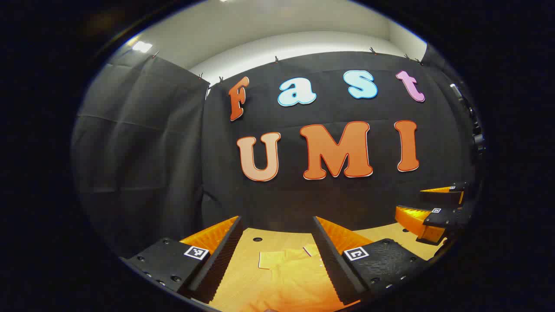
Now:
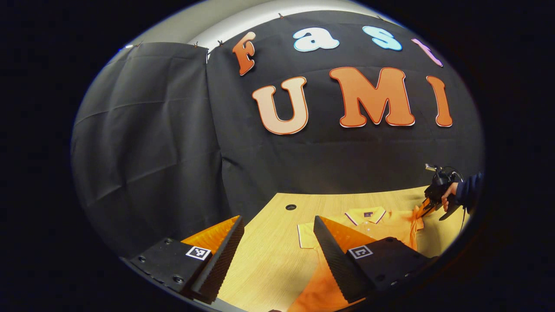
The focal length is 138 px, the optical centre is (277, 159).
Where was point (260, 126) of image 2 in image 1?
[240, 170]
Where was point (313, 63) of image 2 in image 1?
[289, 119]
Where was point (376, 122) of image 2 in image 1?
[335, 175]
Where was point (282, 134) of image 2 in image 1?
[256, 180]
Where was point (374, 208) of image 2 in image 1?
hidden
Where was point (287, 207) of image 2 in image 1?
[254, 239]
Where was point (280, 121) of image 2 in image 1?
[255, 169]
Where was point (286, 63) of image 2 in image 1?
[268, 116]
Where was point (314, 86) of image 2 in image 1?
[287, 141]
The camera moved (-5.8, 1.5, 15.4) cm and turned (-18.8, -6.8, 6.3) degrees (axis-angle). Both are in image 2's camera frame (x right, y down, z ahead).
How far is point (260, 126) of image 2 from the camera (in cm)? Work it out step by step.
Match in image 1: (240, 170)
Lens distortion: too large to triangulate
Depth ≈ 76.3 cm
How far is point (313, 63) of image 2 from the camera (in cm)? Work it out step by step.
Match in image 1: (289, 119)
Lens distortion: too large to triangulate
Depth ≈ 50.5 cm
